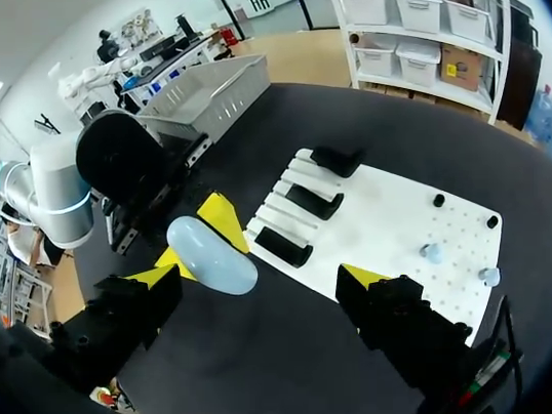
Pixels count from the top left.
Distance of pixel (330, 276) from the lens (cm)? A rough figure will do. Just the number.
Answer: 20
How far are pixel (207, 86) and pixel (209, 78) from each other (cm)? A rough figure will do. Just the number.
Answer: 3
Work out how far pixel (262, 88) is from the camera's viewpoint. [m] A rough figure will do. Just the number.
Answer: 0.43
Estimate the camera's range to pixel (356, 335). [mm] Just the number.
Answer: 168
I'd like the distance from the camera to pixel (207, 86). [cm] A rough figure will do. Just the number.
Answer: 58
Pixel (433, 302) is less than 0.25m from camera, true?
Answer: yes
